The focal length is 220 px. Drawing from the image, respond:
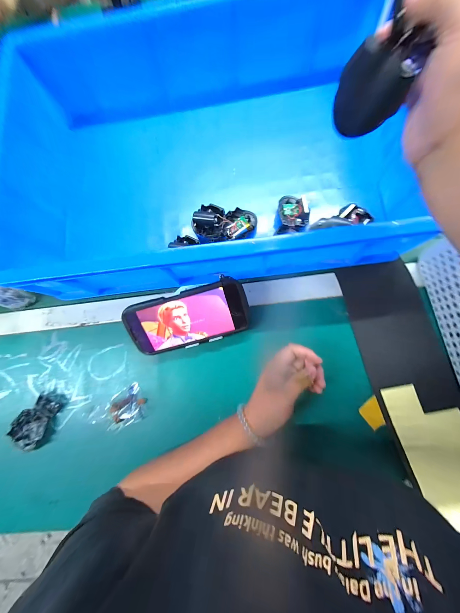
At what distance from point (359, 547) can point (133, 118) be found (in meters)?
0.719

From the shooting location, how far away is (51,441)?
34.4cm

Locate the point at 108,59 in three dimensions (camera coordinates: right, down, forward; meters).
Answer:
(-0.215, -0.438, 0.387)

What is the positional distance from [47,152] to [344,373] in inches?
24.68

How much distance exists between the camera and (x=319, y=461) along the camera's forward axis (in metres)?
0.281

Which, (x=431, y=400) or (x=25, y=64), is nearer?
(x=431, y=400)

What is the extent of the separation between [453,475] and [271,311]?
0.306 meters

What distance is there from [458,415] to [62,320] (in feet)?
2.037

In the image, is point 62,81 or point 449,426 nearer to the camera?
point 449,426

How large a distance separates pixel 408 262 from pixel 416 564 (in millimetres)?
360

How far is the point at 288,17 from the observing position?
35.4 centimetres

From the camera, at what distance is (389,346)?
0.330 metres

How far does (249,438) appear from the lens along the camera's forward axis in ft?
0.854

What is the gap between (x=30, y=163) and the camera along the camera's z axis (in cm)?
35.4

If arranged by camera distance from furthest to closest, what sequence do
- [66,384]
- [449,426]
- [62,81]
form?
[62,81] > [66,384] > [449,426]

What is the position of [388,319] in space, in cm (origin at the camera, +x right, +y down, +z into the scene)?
(24.2, 2.0, 33.4)

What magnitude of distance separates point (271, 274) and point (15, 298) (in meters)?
0.428

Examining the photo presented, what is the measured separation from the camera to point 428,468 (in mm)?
278

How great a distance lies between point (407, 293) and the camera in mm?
329

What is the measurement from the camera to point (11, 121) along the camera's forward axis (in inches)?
13.24

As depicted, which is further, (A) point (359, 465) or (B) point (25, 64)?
(B) point (25, 64)

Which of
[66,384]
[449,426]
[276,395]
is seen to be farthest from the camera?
[66,384]

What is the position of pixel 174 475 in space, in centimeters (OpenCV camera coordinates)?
(-6.8, 20.9, 26.9)
